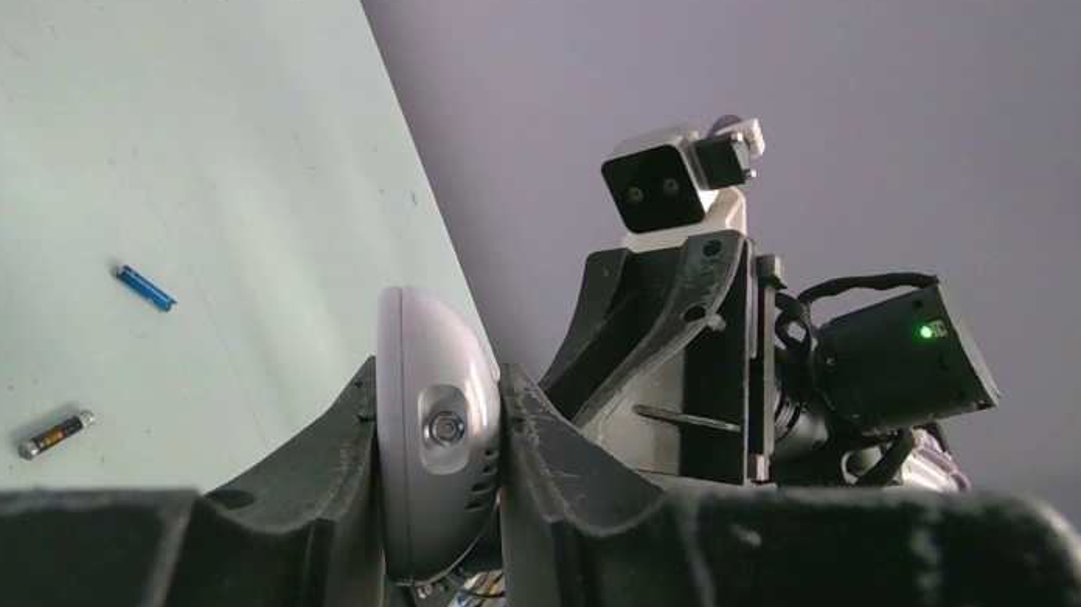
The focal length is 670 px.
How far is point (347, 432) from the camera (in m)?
0.100
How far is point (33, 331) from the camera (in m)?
0.387
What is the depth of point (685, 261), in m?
0.268
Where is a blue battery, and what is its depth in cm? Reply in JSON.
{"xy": [125, 274], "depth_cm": 44.8}
